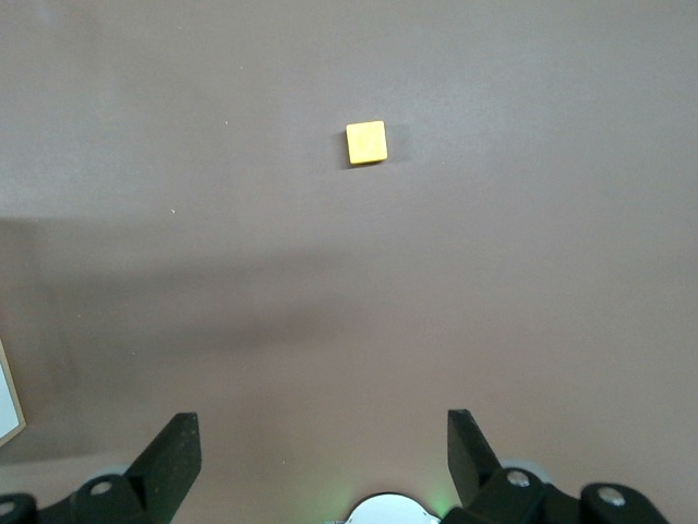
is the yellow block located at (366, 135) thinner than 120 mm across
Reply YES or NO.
YES
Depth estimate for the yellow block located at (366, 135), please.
about 556 mm
